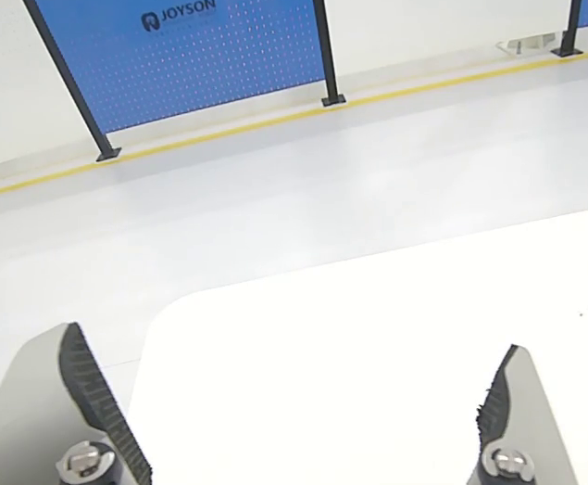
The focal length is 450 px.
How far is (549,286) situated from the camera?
0.373 meters

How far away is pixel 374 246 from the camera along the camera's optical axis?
5.405ft

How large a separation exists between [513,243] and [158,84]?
2730 millimetres

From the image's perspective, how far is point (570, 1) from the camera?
104.92 inches

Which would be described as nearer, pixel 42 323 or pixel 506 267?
pixel 506 267

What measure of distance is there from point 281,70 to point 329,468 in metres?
2.772

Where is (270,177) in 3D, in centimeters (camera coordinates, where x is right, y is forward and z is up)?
(-10.8, 226.6, 30.3)

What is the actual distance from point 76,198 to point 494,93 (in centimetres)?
232.3

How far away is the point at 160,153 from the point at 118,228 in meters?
0.783

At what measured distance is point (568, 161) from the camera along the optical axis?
72.20 inches

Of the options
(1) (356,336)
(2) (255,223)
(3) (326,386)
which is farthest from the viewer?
(2) (255,223)

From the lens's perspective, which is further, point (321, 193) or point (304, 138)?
point (304, 138)

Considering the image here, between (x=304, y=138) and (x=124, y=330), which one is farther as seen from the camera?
(x=304, y=138)

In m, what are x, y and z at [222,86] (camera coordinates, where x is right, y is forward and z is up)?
(-0.410, 2.843, 0.886)

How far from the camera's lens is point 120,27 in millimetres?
2654

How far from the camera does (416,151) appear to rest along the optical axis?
85.47 inches

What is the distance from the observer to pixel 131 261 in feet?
6.267

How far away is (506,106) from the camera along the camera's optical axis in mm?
2370

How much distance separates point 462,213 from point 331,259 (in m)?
0.533

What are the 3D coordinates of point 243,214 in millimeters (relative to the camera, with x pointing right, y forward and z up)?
(-216, 2028, 115)

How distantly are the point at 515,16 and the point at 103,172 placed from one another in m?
2.518

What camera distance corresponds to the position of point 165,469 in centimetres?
30.3

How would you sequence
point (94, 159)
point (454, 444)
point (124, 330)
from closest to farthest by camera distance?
point (454, 444) < point (124, 330) < point (94, 159)
